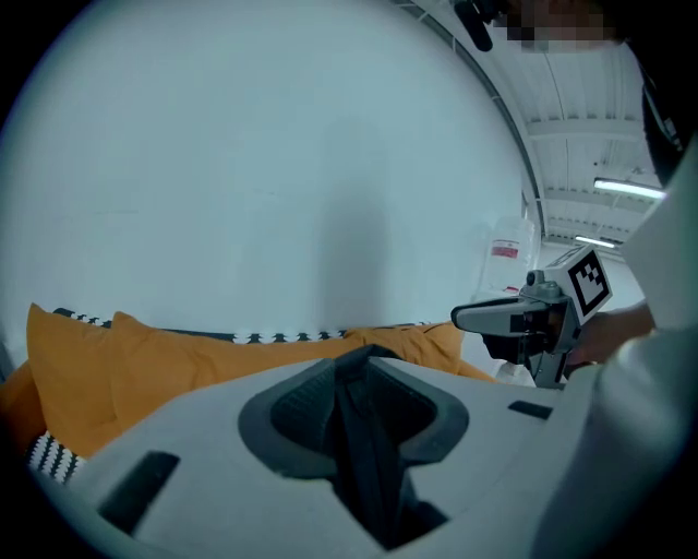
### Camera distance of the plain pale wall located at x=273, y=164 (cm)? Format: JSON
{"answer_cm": 33.5}

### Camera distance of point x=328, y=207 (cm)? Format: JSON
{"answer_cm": 42.5}

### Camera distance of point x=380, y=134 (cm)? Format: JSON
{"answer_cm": 43.6}

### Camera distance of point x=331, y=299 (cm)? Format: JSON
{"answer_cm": 48.7}

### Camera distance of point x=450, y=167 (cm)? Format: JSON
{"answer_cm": 61.6}

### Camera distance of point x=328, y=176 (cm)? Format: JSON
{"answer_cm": 40.5}

